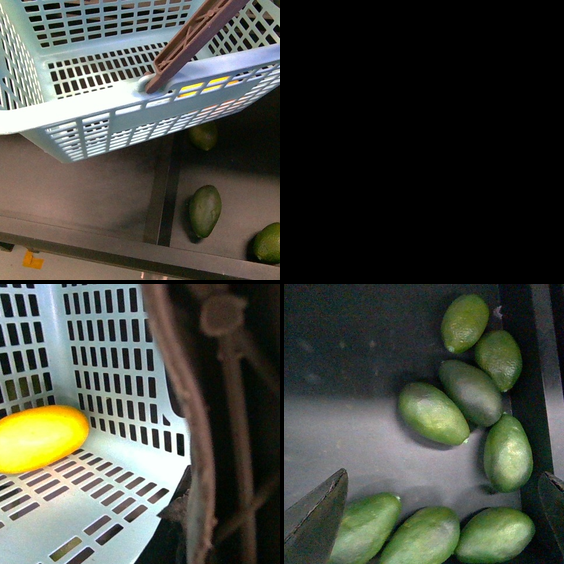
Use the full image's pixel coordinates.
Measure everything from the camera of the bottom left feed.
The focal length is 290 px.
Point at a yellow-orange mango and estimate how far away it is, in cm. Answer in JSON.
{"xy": [32, 438], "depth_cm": 27.3}
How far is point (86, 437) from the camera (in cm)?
32.8
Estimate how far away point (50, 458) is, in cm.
29.3
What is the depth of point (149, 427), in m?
0.297
